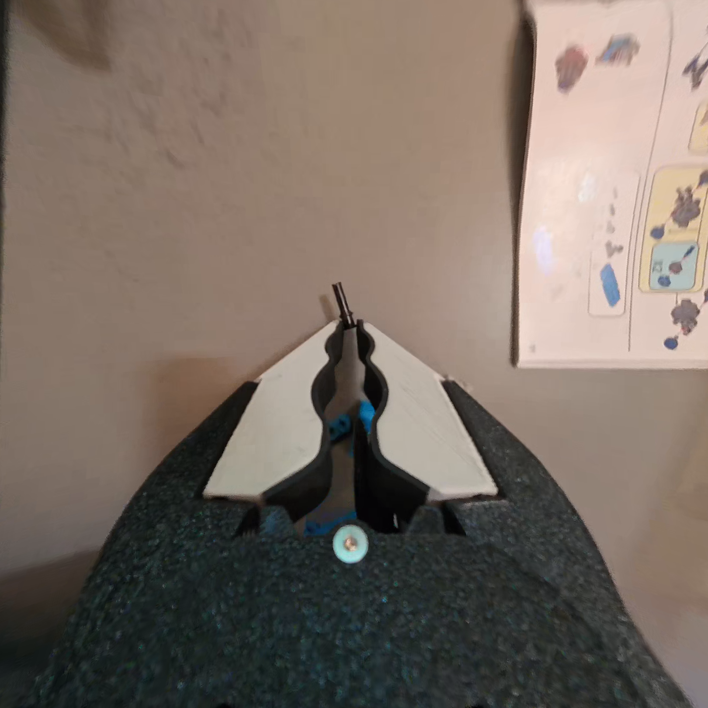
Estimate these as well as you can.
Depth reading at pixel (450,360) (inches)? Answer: 6.5 inches
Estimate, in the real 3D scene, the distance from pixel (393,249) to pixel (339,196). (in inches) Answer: 1.6 inches
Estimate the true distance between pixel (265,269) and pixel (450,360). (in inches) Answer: 4.6 inches
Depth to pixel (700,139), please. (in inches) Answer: 5.6 inches
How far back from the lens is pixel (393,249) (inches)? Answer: 6.5 inches
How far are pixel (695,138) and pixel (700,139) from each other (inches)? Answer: 0.1 inches
